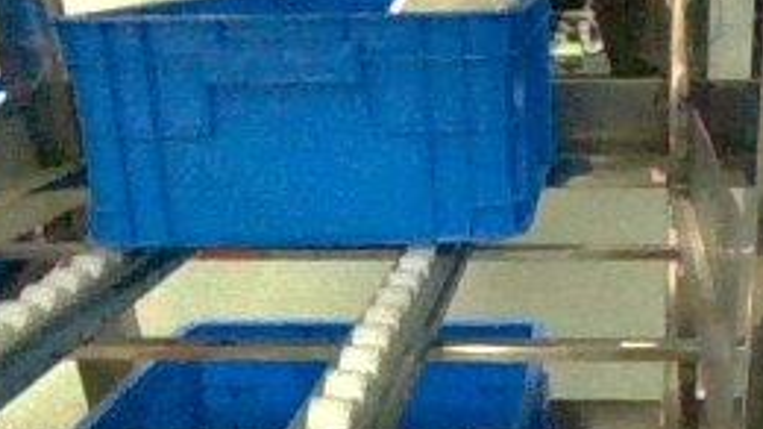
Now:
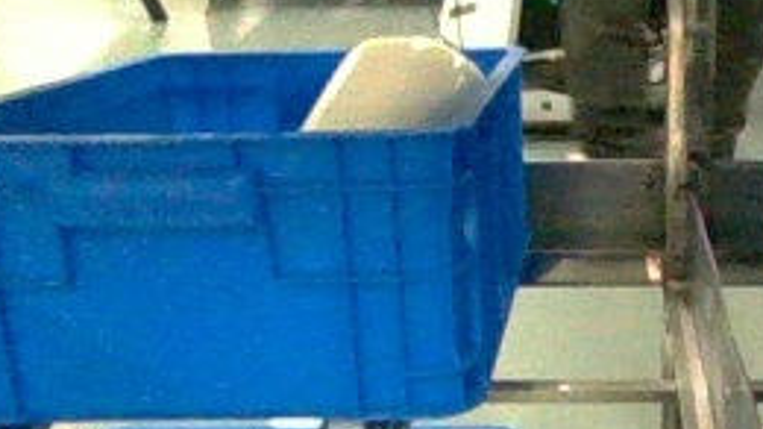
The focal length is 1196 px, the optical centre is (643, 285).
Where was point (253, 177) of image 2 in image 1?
[356, 47]
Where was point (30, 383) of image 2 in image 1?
[178, 213]
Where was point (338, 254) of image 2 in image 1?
[419, 109]
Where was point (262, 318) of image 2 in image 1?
[359, 161]
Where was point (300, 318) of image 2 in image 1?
[388, 161]
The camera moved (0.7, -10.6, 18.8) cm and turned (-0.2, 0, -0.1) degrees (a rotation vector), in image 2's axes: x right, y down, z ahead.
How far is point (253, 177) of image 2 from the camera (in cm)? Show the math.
Same point in image 1: (356, 47)
Lens distortion: small
Without the rotation = (356, 47) rotated by (0.2, 0, 0.1) degrees = (356, 42)
Parallax in y = 42 − 177 = -135 px
Pixels from centre = 42 − 285 = -243 px
Depth = (focal length × move down − pixels from centre × move ahead) / parallax = (1196 × (-10.6) − (-243) × 18.8) / (-135) = (-12677.6 − (-4568.4)) / (-135) = -8109.2 / (-135) = 60.1 cm
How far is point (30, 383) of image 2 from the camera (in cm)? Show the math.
Same point in image 1: (178, 213)
Lens distortion: small
Without the rotation = (178, 213) rotated by (0.2, 0, 0.1) degrees = (178, 208)
Parallax in y = 208 − 383 = -175 px
Pixels from centre = 208 − 285 = -77 px
Depth = (focal length × move down − pixels from centre × move ahead) / parallax = (1196 × (-10.6) − (-77) × 18.8) / (-175) = (-12677.6 − (-1447.6)) / (-175) = -11230 / (-175) = 64.2 cm
